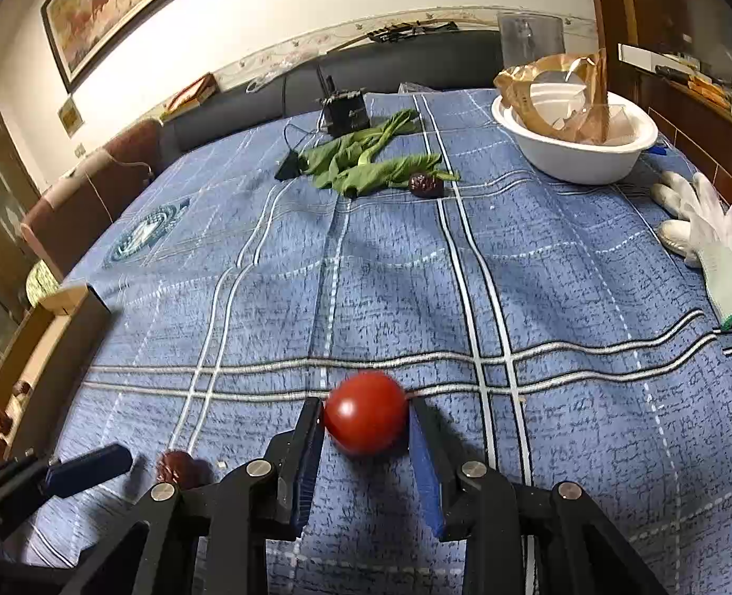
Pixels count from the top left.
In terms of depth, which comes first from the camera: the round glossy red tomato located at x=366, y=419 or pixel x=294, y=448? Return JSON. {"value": "pixel x=294, y=448"}
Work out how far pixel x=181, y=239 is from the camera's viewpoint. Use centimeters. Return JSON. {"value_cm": 30.1}
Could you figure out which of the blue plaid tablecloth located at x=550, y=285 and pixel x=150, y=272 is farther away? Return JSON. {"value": "pixel x=150, y=272"}
